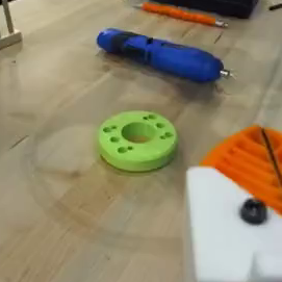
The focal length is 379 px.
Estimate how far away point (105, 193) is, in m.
0.37
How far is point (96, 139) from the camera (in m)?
0.43
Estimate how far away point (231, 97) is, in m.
0.53
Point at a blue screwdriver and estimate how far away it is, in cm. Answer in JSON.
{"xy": [158, 55], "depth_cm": 55.1}
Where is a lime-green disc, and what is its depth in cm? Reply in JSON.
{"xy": [137, 139], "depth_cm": 43.3}
